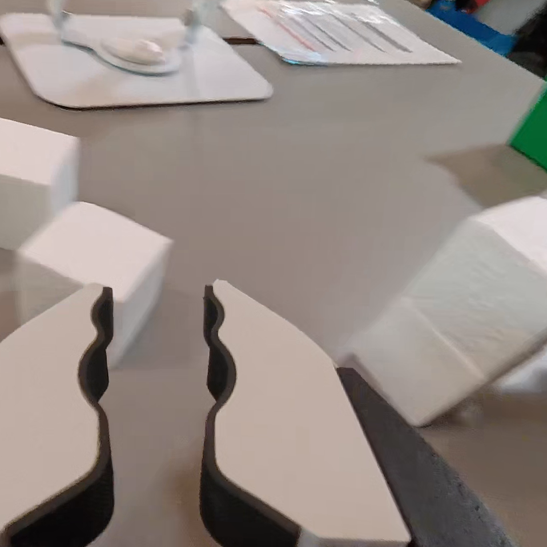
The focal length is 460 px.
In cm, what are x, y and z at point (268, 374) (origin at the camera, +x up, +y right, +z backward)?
(-2.0, -0.2, -9.2)

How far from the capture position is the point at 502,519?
0.23m

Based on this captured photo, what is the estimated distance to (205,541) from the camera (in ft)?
0.55

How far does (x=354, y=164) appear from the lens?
1.400 ft

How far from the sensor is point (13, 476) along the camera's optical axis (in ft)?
0.20

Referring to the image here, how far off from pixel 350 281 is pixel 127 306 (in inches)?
6.63

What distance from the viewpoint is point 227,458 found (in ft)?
0.24

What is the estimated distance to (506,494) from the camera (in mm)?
240

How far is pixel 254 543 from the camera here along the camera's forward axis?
0.07 m

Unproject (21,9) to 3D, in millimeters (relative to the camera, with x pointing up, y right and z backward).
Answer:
(259, -249, -434)

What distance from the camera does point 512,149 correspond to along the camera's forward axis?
55.0 centimetres

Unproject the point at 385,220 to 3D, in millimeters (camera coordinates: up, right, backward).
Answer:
(37, 77, -378)

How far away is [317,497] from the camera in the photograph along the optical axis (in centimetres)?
6.9
